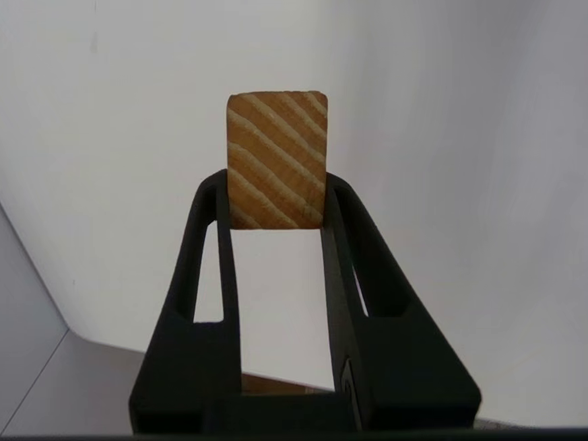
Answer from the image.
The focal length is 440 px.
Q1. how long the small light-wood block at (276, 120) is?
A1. 3.5 centimeters

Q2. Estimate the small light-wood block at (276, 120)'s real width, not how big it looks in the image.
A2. 2.5 centimeters

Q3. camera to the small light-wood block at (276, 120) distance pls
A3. 10.8 centimeters

